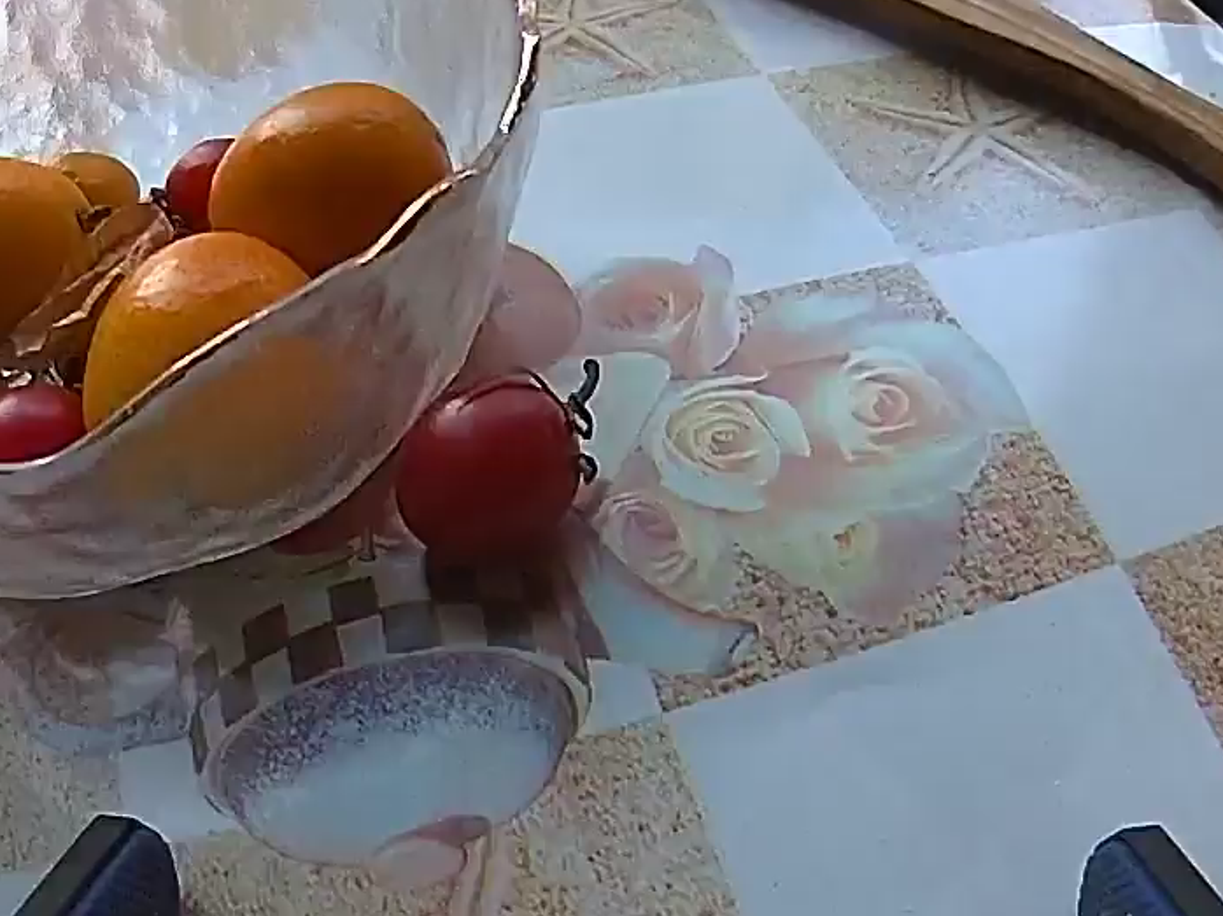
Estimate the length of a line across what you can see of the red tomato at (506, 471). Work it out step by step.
True span ~ 2.4 cm
Endpoints: (393, 487), (593, 459)
Apparent span = sqrt((593 - 393)**2 + (487 - 459)**2) = 202 px
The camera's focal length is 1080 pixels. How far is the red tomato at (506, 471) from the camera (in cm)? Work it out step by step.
Depth = focal length * true span / apparent span = 1080 * 2.4 / 202 = 12.8 cm
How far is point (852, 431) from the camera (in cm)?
15.1
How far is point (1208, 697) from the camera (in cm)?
12.5
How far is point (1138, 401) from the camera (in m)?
0.154
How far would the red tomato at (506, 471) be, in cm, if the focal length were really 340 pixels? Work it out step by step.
Depth = focal length * true span / apparent span = 340 * 2.4 / 202 = 4.0 cm
